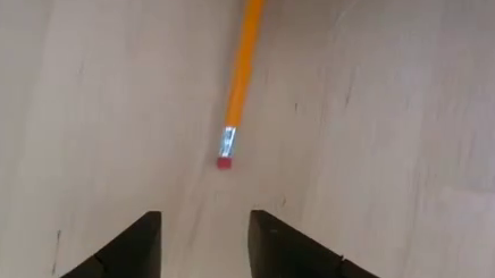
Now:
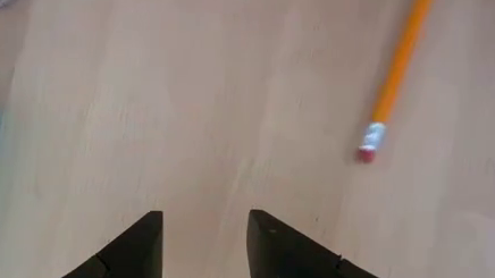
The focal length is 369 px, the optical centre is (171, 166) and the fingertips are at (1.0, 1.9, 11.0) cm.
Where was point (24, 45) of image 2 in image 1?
out of view
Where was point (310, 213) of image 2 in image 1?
[276, 198]
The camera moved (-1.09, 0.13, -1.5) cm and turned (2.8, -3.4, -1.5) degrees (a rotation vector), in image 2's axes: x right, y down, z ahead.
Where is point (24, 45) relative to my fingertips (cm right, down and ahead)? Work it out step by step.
In image 1: out of view, so can't triangulate
Depth ≈ 20.6 cm
Right of the camera = (x − centre x) × depth ÷ focal length = (24 − 171) × 20.6 ÷ 369 = -8.2 cm
Down from the camera = (y − centre y) × depth ÷ focal length = (45 − 166) × 20.6 ÷ 369 = -6.8 cm
From the fingertips = (right, down, depth) − fingertips = (-8.2, -6.8, 20.6) − (1.0, 1.9, 11.0) = (-9.2, -8.7, 9.6) cm
Between the fingers? no
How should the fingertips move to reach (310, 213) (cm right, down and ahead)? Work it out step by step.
In image 1: (276, 198)
Lens distortion: small, but the shift is too small to rely on once the turn is undone
Depth ≈ 18.3 cm
Right of the camera = (x − centre x) × depth ÷ focal length = (310 − 171) × 18.3 ÷ 369 = 6.9 cm
Down from the camera = (y − centre y) × depth ÷ focal length = (213 − 166) × 18.3 ÷ 369 = 2.3 cm
From the fingertips = (right, down, depth) − fingertips = (6.9, 2.3, 18.3) − (1.0, 1.9, 11.0) = (5.9, 0.4, 7.3) cm
Between the fingers? no
